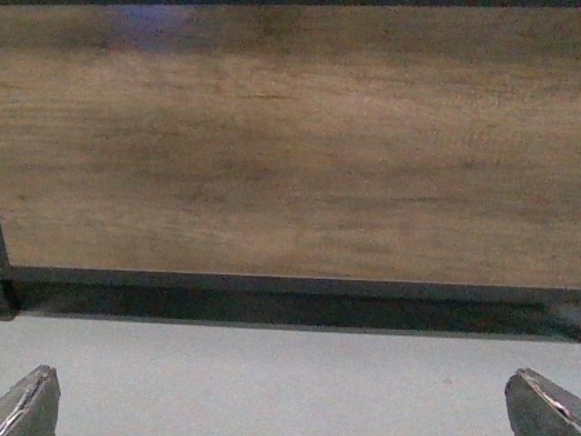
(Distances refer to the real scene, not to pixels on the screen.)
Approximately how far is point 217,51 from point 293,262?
0.332 metres

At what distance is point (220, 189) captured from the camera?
0.805 meters

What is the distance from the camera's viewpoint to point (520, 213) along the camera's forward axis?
2.726 ft

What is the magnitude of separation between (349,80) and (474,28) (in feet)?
0.524

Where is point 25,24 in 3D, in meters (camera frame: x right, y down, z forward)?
(-0.344, -0.252, 0.700)

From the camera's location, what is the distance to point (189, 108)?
0.751m

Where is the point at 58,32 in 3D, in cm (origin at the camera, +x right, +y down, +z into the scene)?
(-30.1, -24.1, 70.5)

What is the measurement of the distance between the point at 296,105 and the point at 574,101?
360 millimetres

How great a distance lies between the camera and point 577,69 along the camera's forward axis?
747 millimetres

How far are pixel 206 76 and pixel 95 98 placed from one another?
15.6 cm

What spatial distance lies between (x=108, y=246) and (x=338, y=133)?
1.289ft

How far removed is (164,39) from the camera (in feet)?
2.335

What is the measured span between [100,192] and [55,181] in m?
0.068

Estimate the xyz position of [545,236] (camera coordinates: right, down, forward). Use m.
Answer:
(0.373, 0.029, 0.849)

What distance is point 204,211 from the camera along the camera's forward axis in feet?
2.691

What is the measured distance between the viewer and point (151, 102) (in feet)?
2.451

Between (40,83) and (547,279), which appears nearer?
(40,83)

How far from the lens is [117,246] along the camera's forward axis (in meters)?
0.846

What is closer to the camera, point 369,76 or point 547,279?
point 369,76

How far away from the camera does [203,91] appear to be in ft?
2.436
